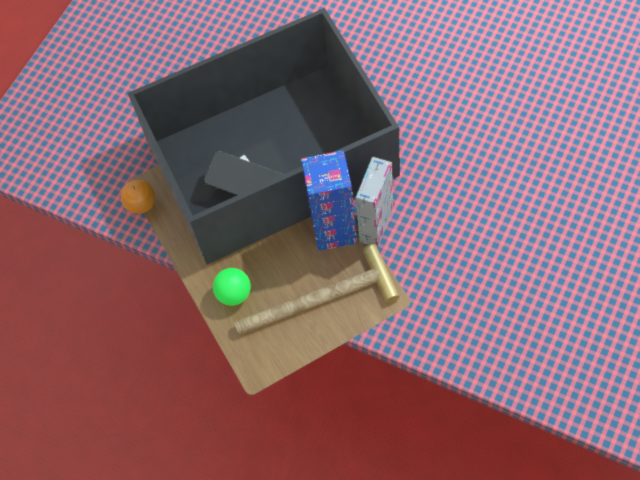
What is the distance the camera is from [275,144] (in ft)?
6.821

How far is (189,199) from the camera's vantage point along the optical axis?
6.688 feet

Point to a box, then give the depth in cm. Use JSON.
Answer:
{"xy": [330, 200], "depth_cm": 181.2}

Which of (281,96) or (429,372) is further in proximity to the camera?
(281,96)

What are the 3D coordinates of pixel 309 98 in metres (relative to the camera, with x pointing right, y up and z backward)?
(-0.021, 0.279, -2.121)

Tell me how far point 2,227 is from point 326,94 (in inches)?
48.78

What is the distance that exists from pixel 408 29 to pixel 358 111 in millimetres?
232

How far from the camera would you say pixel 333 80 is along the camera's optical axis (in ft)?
7.008

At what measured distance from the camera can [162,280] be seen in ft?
9.327

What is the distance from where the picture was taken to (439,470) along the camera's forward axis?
256.2 centimetres

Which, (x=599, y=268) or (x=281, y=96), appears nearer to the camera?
(x=599, y=268)

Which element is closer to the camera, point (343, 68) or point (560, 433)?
point (560, 433)

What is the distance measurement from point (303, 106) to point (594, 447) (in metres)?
0.846

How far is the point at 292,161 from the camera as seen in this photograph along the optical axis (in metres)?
2.059

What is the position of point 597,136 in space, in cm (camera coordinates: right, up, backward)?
(52.6, 19.6, -203.8)

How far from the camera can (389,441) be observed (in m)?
2.603

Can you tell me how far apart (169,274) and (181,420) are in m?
0.405

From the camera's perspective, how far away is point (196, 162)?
2.074 metres
